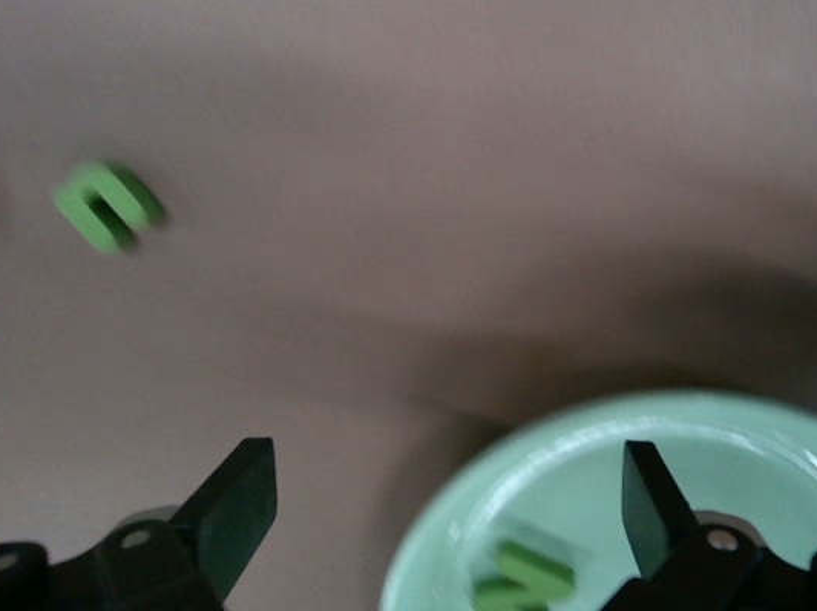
Operator: Relative to the green plate at column 768, row 464, is the small green foam letter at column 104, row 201 on the left or the right in the image?
Robot: left
Operator: Would the fingertips undershoot the level of the green plate at column 768, row 464 were the gripper moved 20 mm forward along its axis?
Robot: yes
Operator: In the camera frame, which vertical direction should the end effector take to move toward the small green foam letter: up or down?
Robot: up
Operator: Image-space vertical direction needed to move the green plate at column 768, row 464 onto the small green foam letter: up or down?
Robot: up
